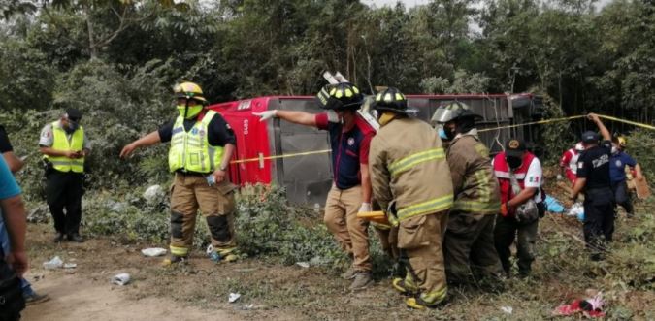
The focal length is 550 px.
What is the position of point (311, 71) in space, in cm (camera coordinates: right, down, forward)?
(-42, -226, 1395)

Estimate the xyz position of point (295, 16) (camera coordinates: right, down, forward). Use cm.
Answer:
(-86, -387, 1477)

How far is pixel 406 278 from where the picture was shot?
416 cm

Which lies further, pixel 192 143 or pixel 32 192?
pixel 32 192

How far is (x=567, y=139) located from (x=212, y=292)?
503 inches

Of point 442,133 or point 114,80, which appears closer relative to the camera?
point 442,133

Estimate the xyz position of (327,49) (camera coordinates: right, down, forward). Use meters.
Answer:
(0.00, -2.88, 14.34)

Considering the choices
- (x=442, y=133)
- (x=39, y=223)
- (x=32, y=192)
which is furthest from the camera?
(x=32, y=192)

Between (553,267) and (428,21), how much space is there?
1429 cm

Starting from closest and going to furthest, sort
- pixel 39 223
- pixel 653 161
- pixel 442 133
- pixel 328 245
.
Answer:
pixel 442 133, pixel 328 245, pixel 39 223, pixel 653 161

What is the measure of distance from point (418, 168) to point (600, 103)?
15917 millimetres

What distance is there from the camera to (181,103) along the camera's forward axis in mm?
5145

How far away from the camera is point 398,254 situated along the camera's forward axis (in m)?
4.53

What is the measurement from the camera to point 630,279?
13.9ft

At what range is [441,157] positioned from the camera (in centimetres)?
387

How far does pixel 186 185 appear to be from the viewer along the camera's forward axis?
521cm

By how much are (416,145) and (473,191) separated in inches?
26.8

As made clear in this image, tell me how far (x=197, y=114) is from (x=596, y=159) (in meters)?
4.14

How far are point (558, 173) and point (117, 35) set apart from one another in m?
11.7

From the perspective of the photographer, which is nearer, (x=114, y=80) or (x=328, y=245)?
(x=328, y=245)

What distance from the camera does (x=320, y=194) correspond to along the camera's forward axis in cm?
877

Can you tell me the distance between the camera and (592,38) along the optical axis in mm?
16047

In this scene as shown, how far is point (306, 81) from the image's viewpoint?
46.2ft
